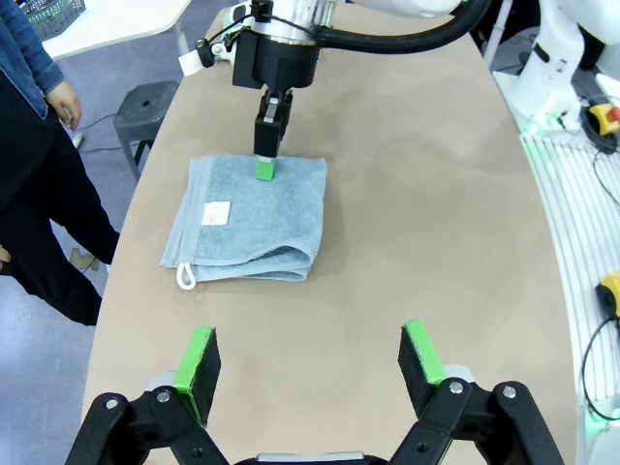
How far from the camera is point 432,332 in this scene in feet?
1.193

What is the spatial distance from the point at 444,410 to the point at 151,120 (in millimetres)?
1370

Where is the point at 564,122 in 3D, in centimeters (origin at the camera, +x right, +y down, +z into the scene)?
(61.8, -28.1, 65.6)

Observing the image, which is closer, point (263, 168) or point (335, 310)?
point (335, 310)

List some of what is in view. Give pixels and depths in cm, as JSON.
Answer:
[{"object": "blue-grey towel", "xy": [247, 218], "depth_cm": 43.4}]

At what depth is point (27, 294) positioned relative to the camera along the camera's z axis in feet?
4.303

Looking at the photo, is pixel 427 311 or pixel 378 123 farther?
pixel 378 123

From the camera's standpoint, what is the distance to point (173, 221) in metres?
0.440

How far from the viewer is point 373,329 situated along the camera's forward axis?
36.9cm

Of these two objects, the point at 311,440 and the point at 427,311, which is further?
the point at 427,311

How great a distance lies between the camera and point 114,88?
6.471ft

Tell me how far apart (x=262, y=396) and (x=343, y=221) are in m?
0.227

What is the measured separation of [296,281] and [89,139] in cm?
198.6

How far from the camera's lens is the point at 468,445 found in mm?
301

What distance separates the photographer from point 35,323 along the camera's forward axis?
1252 millimetres

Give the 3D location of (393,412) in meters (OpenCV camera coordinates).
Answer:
(0.088, 0.179, 0.325)

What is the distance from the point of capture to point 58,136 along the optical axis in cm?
68.5

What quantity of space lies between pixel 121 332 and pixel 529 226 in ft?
1.805
